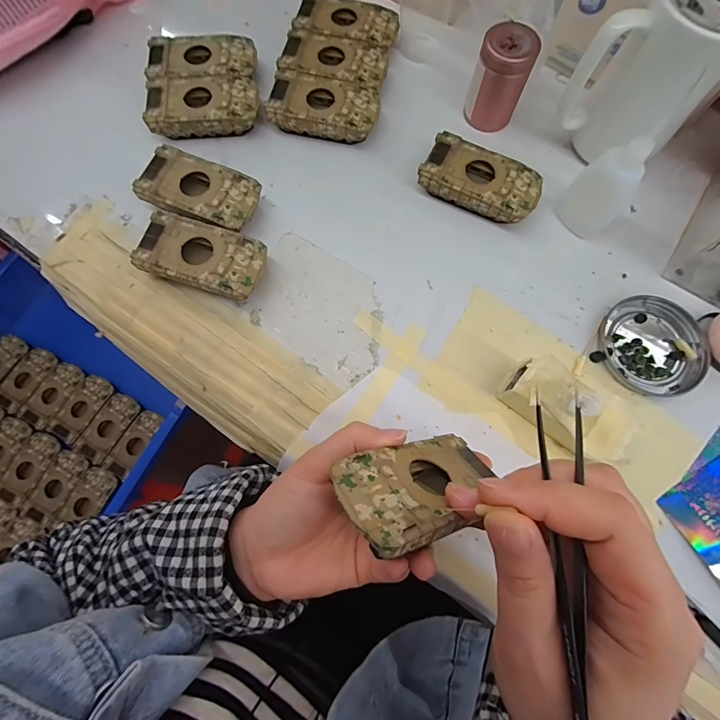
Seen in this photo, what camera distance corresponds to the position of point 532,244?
320mm

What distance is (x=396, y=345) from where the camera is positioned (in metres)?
0.297

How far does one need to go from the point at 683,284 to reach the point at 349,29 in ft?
1.232

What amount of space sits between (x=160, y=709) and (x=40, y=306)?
64.9cm

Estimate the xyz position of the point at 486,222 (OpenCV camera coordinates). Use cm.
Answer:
(10.9, -11.8, 32.5)

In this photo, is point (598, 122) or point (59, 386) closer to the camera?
point (598, 122)

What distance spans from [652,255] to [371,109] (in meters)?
0.274

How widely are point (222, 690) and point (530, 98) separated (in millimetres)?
507

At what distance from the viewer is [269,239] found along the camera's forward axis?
12.59 inches

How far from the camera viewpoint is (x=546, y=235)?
322mm

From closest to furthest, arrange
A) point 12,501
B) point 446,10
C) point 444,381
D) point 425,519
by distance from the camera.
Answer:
point 425,519, point 444,381, point 446,10, point 12,501

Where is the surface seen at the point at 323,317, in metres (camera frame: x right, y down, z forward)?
(-0.029, -0.035, 0.305)

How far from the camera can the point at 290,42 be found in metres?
0.351

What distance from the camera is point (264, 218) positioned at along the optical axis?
1.074 feet

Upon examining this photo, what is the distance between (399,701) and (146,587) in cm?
21.4

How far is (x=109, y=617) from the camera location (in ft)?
0.647

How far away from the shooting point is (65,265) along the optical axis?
1.030ft

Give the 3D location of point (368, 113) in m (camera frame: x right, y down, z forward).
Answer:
(0.008, -0.218, 0.334)

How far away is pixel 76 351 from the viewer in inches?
26.97

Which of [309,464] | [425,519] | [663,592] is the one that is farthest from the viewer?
[309,464]

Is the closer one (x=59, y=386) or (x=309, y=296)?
(x=309, y=296)

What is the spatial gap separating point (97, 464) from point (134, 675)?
457 millimetres

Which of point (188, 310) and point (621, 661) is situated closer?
point (621, 661)
